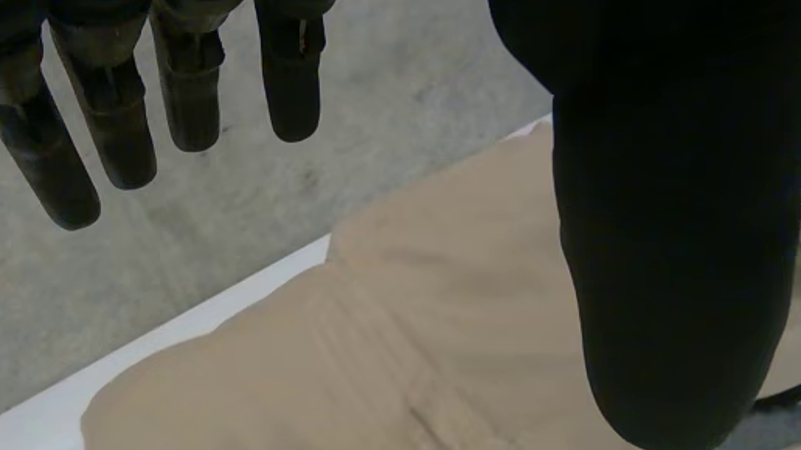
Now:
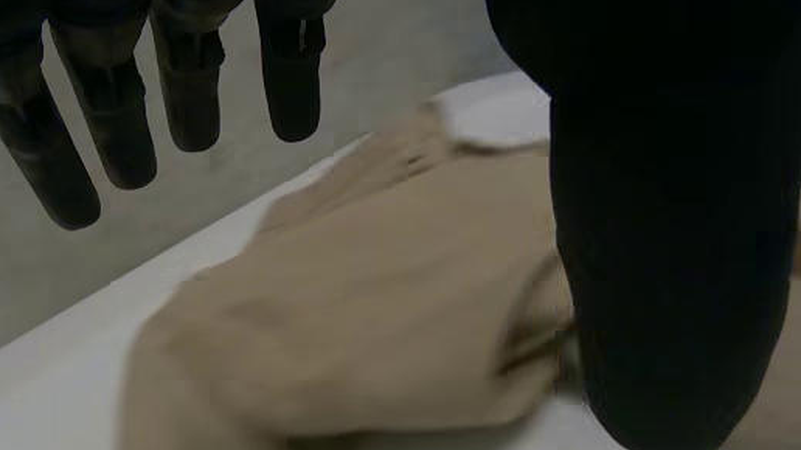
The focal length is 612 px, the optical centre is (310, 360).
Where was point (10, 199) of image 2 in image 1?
[100, 222]
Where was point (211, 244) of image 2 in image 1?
[296, 272]
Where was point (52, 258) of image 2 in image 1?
[137, 281]
